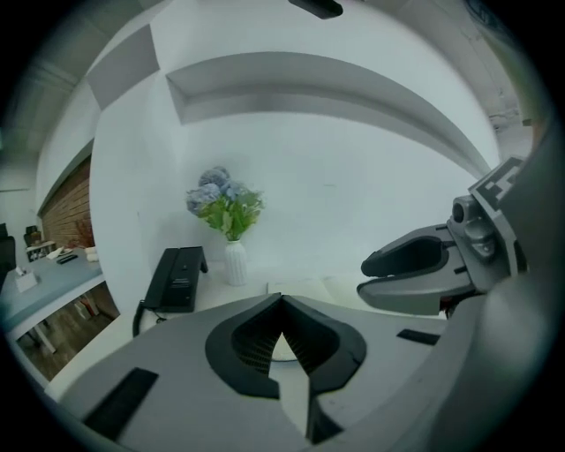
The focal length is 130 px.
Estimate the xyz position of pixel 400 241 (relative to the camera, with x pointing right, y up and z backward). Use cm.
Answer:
(15.1, -2.0, -13.9)

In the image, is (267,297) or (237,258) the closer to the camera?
(267,297)

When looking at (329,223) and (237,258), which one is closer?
(237,258)

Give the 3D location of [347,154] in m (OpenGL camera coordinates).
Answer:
(0.250, 0.279, -0.451)

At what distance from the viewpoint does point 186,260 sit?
0.30 m

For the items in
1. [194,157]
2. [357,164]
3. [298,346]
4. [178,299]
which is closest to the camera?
[298,346]

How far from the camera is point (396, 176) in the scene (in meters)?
0.48

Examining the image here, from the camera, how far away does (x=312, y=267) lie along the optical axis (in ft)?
1.42

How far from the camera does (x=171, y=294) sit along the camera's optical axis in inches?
8.60

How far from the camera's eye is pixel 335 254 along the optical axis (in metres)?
0.51

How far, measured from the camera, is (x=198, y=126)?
39.0 centimetres

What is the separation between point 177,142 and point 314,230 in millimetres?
631

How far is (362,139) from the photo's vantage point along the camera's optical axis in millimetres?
444

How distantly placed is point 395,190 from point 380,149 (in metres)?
0.20

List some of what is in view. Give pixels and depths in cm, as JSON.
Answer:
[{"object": "phone", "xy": [177, 278], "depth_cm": 25.4}, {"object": "vase", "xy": [235, 263], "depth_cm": 31.9}]

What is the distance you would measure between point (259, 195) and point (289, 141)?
0.868ft

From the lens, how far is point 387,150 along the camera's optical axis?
1.504ft

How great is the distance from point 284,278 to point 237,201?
0.25 m
